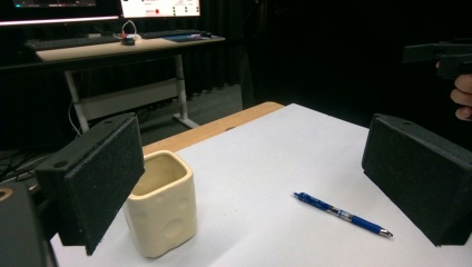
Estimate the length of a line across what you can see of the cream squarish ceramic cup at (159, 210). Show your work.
True size ≈ 13.1 cm
Endpoints: (154, 152), (164, 253)
Size in the image = √((164 − 154)² + (253 − 152)²) = 101 px
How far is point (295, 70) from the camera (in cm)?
152.8
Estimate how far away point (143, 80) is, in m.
2.04
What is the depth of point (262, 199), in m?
0.41
